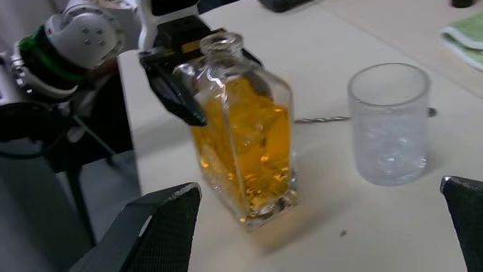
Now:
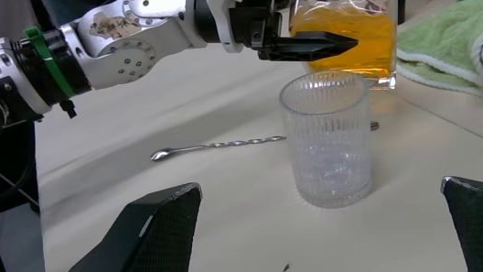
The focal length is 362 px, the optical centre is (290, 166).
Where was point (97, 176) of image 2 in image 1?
[182, 142]
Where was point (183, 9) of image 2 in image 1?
moved
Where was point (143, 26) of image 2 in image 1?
moved
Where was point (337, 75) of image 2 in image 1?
[401, 69]
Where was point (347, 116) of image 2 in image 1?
[407, 108]
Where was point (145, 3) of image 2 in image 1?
moved
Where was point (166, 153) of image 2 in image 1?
hidden
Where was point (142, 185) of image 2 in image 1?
hidden
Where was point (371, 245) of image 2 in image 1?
[419, 221]
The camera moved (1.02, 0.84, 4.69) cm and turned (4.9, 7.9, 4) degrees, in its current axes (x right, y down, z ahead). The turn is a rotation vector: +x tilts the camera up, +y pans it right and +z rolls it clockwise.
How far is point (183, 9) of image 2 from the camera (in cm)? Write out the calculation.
Same point in image 1: it moved, so can't triangulate
Depth ~ 30.1 cm
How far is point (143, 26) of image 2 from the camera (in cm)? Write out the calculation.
Same point in image 1: it moved, so can't triangulate
Depth ~ 30.5 cm
